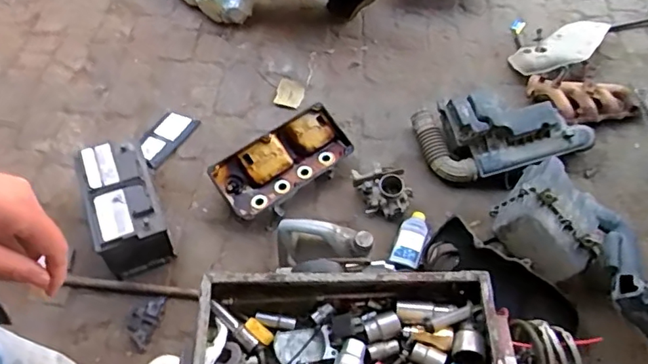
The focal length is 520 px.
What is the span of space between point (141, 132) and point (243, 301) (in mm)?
1132

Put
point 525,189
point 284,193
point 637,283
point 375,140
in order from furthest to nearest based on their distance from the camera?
1. point 375,140
2. point 284,193
3. point 525,189
4. point 637,283

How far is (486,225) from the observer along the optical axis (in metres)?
1.480

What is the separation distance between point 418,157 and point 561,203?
1.519 ft

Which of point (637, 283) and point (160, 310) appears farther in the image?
point (160, 310)

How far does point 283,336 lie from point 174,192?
0.986 m

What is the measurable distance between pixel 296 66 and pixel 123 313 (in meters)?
0.967

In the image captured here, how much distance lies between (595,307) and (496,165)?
45.0 cm

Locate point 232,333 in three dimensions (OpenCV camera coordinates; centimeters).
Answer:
(-11.0, 18.3, 63.2)

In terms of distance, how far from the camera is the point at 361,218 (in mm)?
1481

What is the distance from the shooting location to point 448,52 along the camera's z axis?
1845 millimetres

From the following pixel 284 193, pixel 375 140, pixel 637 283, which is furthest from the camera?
pixel 375 140

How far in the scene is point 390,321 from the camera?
0.639 m

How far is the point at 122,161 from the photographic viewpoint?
1363 millimetres

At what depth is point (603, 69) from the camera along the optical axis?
1778 millimetres

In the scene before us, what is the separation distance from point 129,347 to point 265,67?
38.29 inches

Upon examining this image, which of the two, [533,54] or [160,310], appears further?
[533,54]

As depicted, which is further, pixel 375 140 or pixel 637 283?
pixel 375 140

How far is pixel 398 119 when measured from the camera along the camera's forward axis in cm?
164.8

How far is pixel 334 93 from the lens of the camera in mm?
1734

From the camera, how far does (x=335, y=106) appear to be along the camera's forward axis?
170.0 centimetres

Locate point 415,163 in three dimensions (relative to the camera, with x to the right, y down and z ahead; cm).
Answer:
(28.4, -5.8, 163.0)

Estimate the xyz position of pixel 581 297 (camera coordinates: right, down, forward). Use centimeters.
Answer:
(64.1, 28.8, 130.7)
